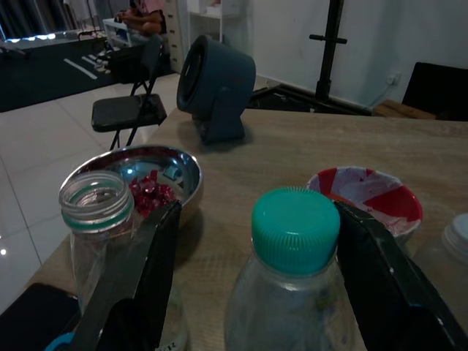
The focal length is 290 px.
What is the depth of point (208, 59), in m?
0.476
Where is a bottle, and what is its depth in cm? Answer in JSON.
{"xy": [288, 303], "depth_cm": 9.3}
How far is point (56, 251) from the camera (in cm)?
34.8
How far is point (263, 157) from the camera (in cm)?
51.8
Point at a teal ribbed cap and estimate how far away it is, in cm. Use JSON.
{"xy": [295, 219], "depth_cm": 9.0}
